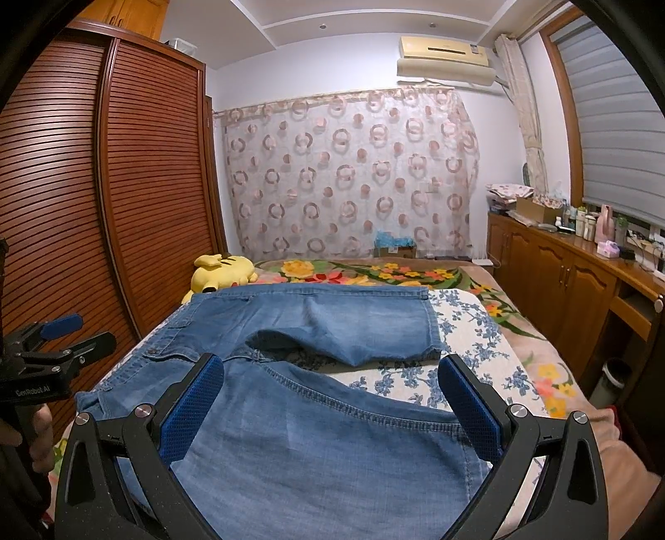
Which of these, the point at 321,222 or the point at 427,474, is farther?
the point at 321,222

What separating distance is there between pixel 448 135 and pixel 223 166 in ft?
6.591

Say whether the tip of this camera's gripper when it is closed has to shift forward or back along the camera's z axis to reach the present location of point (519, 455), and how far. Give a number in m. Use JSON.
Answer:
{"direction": "back", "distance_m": 0.083}

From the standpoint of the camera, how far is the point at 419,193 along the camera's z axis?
1.949 m

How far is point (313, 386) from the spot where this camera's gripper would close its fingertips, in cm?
16.7

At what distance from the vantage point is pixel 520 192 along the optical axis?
1492 millimetres

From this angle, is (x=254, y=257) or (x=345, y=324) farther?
(x=254, y=257)

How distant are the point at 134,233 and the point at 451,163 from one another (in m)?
2.150

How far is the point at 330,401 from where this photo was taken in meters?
0.260

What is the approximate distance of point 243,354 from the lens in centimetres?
32.8

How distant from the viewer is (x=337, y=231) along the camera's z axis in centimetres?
219.9

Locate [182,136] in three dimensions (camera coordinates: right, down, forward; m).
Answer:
(-0.757, -0.763, 1.011)

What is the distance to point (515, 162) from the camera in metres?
1.639

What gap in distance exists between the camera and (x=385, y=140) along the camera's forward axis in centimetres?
184.0

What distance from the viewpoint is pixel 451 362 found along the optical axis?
0.344 feet

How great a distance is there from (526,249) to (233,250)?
2509mm

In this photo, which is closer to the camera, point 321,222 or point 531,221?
point 531,221

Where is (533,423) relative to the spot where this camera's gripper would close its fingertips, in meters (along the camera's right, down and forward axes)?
(0.064, 0.008, -0.073)

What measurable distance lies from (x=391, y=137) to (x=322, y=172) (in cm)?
64.6

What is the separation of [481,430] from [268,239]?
2.394 m

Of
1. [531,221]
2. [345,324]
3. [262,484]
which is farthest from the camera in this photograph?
[531,221]

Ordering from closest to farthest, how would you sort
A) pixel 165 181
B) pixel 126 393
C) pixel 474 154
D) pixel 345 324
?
pixel 126 393 → pixel 345 324 → pixel 165 181 → pixel 474 154

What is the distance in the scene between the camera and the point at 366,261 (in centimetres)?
155.9

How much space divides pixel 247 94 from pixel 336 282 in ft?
6.504

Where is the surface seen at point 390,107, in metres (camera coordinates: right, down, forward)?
(0.476, -1.448, 1.713)

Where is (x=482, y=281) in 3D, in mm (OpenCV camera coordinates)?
(769, -25, 1170)

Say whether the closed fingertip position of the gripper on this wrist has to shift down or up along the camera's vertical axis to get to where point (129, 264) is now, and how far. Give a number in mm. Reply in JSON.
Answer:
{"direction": "up", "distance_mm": 121}
